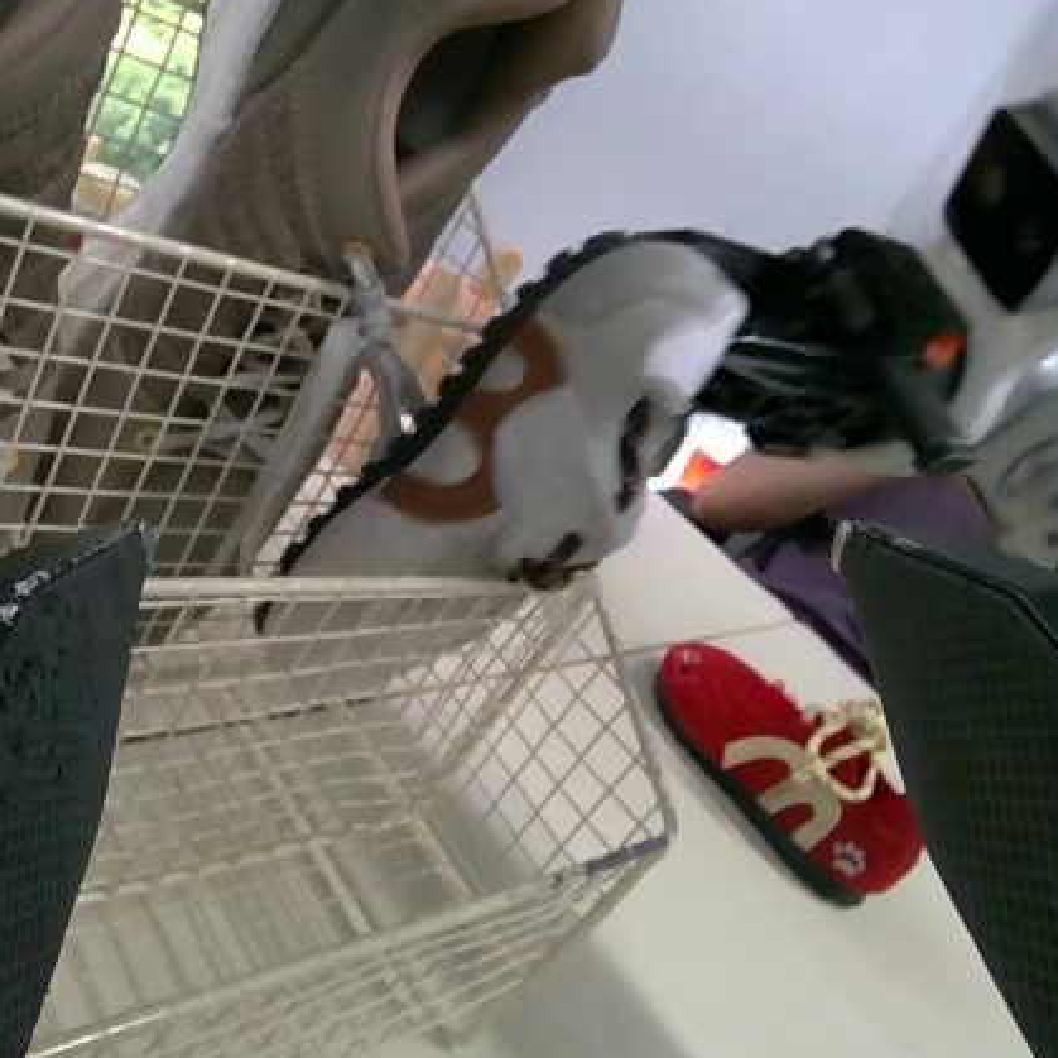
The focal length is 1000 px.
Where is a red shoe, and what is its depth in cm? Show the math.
Location: (801, 768)
Opposite edges: (739, 807), (856, 703)
Apparent size = √((856 - 739)² + (807 - 703)²) = 157 px
Actual size ≈ 8.0 cm
Distance = focal length × actual size / apparent size = 1000 × 8.0 / 157 = 51.0 cm
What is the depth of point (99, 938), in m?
0.260
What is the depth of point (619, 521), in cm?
22.0
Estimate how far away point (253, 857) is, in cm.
30.7
